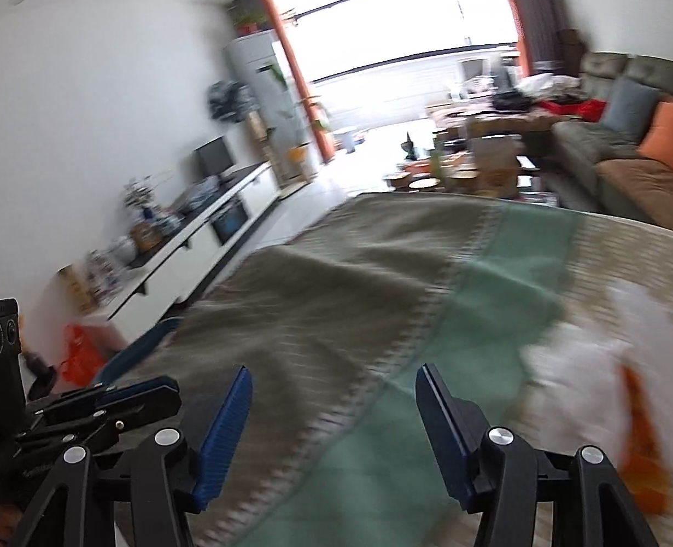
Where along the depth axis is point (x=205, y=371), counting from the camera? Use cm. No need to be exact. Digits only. 26
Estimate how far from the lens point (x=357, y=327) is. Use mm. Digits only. 258
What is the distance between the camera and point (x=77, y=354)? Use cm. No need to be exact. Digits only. 128
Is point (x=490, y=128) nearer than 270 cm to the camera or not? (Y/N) Y
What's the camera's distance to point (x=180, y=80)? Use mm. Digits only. 2305
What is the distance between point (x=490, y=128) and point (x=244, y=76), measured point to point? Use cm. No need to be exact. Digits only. 239
